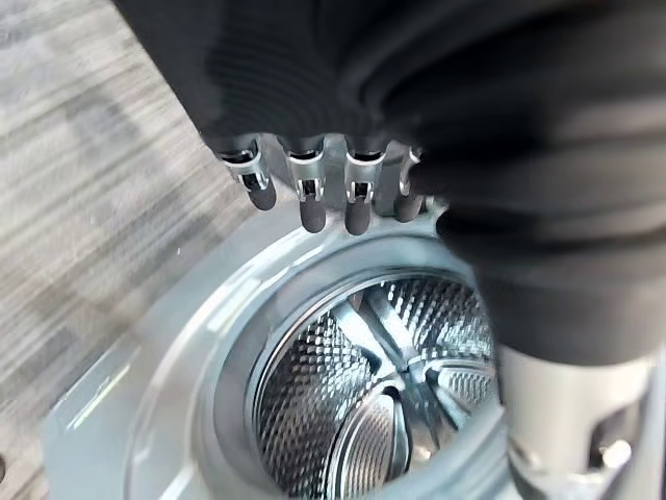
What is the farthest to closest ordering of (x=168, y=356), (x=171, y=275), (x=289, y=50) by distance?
(x=171, y=275) > (x=168, y=356) > (x=289, y=50)

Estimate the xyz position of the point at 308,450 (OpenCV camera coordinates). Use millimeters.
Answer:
(-58, 333, 599)

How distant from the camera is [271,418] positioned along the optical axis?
20.41 inches

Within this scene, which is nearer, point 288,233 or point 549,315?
point 549,315

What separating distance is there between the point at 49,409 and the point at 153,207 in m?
0.322

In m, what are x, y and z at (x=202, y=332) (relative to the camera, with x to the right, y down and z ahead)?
(-0.162, 0.075, 0.384)

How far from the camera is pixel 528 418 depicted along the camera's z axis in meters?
0.077

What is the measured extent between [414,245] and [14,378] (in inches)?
21.60

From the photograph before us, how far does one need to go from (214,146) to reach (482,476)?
20.3cm

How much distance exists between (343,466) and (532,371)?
655 mm

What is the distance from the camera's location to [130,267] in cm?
50.9

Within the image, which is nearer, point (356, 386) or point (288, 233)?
point (288, 233)

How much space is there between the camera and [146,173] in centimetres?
51.0

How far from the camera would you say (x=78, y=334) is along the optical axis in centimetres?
47.1

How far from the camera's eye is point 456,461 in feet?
0.593

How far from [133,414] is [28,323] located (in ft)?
0.778

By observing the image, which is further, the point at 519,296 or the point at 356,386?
the point at 356,386

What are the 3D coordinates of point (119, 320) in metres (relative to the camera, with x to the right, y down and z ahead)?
(-0.340, 0.079, 0.503)

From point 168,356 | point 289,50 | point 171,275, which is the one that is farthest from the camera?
point 171,275

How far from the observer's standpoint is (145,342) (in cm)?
42.0

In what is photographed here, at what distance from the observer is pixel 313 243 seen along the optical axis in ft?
1.411

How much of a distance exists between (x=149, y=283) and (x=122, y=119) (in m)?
0.250

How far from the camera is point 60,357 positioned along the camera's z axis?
45.9 cm
